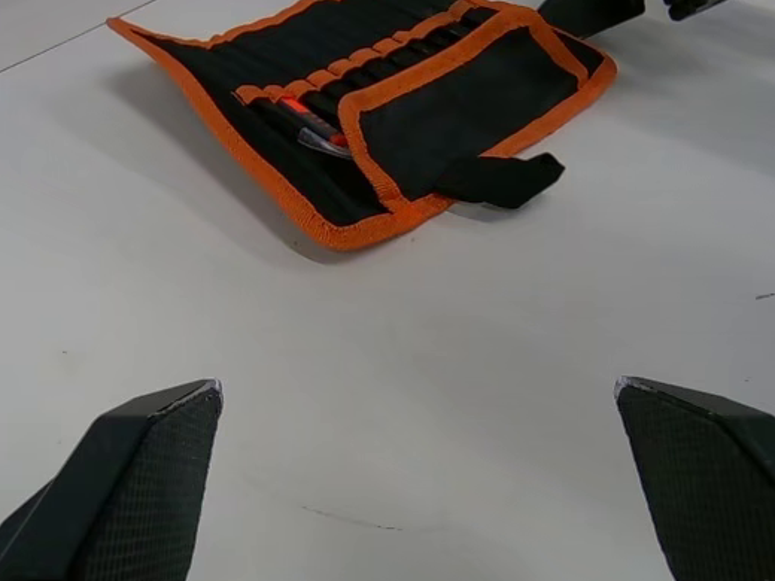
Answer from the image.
**Question:** Can you tell how far the short black strap @ (495, 181) is from the camera?
(A) 23cm
(B) 15cm
(C) 37cm
(D) 58cm
**Answer:** A

**Question:** Length of the short black strap @ (495, 181)?
(A) 7cm
(B) 5cm
**Answer:** B

**Question:** Does the short black strap @ (495, 181) stretch wider than 0.9cm?
(A) Yes
(B) No
**Answer:** A

